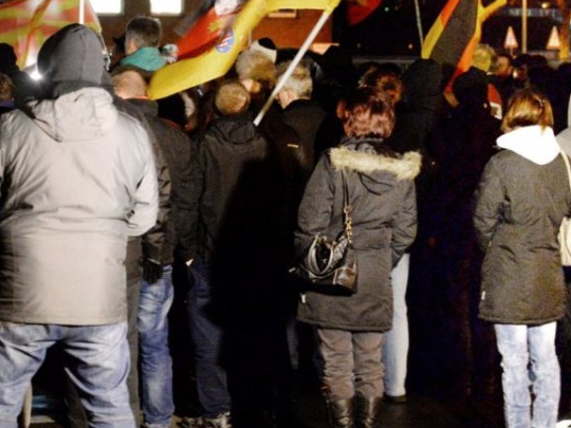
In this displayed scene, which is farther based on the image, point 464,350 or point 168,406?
point 464,350

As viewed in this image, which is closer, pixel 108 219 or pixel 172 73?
pixel 108 219

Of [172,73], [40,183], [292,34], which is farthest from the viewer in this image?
[292,34]

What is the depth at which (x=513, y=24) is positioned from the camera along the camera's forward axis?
6312 centimetres

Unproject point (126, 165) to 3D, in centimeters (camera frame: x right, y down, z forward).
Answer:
(-66, -20, 637)

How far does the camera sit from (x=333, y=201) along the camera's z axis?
7895mm

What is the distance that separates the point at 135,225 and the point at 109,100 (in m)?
0.62

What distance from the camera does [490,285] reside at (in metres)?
8.24

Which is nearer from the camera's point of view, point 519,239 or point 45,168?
point 45,168

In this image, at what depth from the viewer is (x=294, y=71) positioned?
404 inches

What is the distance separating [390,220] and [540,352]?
105 cm

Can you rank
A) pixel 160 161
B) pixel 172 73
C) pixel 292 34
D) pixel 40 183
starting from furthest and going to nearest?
pixel 292 34 → pixel 172 73 → pixel 160 161 → pixel 40 183

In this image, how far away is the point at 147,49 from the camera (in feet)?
30.7

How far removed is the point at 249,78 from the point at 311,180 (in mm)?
2115

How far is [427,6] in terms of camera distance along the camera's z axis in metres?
54.4

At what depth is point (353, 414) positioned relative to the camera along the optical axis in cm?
787

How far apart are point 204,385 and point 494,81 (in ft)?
14.7

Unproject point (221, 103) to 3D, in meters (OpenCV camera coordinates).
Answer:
(-0.36, -0.63, 8.72)

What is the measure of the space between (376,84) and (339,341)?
94.3 inches

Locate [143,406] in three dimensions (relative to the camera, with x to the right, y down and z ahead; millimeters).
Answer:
(-800, 1083, 8703)

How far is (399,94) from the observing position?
9702 millimetres

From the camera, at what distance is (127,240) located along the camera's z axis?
7085 millimetres

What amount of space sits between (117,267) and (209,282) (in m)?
2.54
